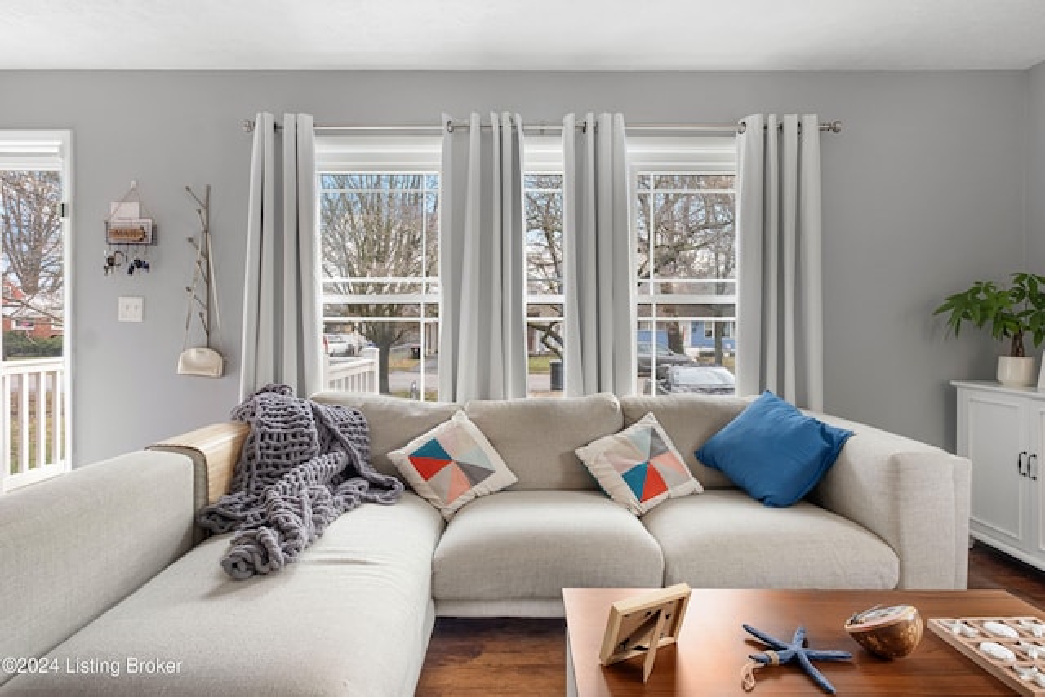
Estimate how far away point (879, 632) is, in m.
1.09
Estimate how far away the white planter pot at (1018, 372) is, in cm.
256.1
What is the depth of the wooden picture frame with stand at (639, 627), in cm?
105.9
